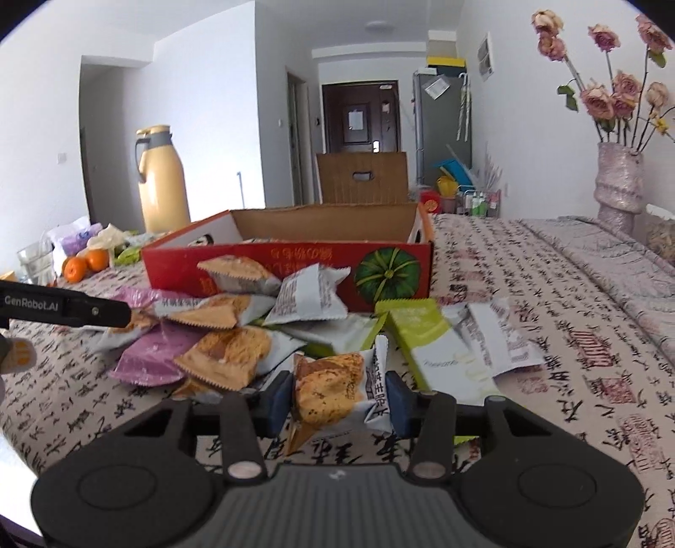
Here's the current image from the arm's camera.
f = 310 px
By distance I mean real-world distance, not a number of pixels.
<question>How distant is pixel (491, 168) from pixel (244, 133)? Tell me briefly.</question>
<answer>About 7.2 ft apart.</answer>
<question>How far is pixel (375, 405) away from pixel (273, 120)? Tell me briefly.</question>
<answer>About 11.1 ft.</answer>
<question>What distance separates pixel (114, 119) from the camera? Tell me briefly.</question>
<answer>About 8.5 ft.</answer>
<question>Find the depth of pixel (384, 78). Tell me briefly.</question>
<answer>About 12.3 ft from the camera.</answer>
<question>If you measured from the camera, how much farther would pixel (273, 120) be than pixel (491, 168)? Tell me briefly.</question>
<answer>2.7 ft, approximately.</answer>
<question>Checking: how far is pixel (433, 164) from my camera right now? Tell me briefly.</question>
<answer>Maybe 9.1 ft.</answer>
